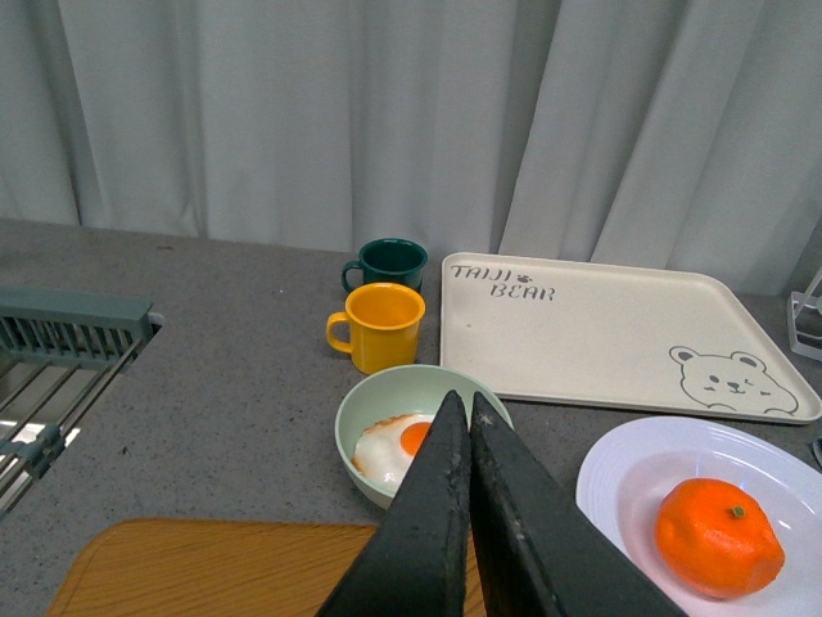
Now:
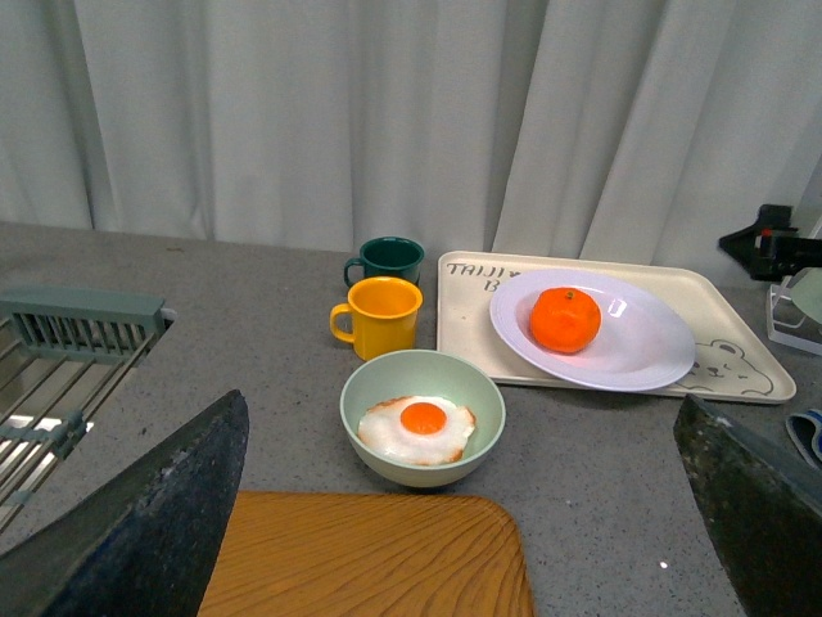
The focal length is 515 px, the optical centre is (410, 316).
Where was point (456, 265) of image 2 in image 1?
[461, 267]
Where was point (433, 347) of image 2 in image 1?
[436, 359]
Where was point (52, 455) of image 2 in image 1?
[26, 474]
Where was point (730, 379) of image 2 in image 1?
[752, 396]
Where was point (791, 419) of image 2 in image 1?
[819, 442]
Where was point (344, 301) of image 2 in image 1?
[342, 309]
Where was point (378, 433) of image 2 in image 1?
[376, 457]
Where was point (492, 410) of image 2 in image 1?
hidden
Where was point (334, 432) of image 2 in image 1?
[329, 453]
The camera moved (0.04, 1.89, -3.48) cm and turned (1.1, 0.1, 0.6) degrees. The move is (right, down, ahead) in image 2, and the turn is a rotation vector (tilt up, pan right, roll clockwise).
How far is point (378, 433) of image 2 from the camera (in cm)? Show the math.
Match in image 1: (376, 457)
Lens distortion: small
Corrected for the turn = (376, 457) rotated by (-1.1, -0.1, -0.6) degrees = (376, 468)
Shift in y = 468 - 433 = 35 px
Pixels from centre = 468 - 316 = 152 px
Depth = (focal length * move down - pixels from centre * move ahead) / shift = (515 * 1.89 - 152 * (-3.48)) / 35 = (973.35 - (-528.96)) / 35 = 1502.31 / 35 = 42.9 cm
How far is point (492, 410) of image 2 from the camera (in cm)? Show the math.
Match in image 1: hidden, so can't triangulate
Depth ~ 43.0 cm
